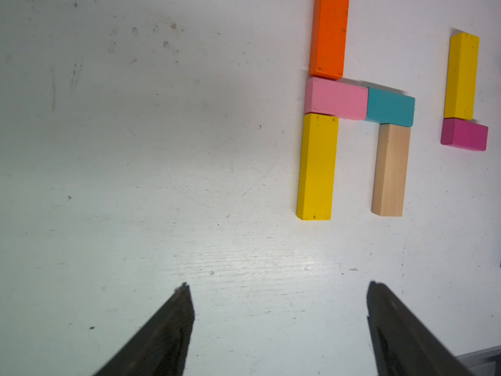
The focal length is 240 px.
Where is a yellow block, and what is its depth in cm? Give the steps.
Position in the image: (320, 128)
Opposite edges: (313, 219), (321, 115)
Size in the image = sqrt((321 - 313)**2 + (219 - 115)**2) = 104 px
Physical size ~ 8.8 cm
Distance from the camera = focal length * physical size / size in the image = 240 * 8.8 / 104 = 20.3 cm
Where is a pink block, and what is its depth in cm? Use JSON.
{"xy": [339, 99], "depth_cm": 21.7}
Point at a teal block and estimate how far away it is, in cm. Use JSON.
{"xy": [389, 107], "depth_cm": 23.7}
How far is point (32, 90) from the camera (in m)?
0.157
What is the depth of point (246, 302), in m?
0.215
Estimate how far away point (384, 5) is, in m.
0.245
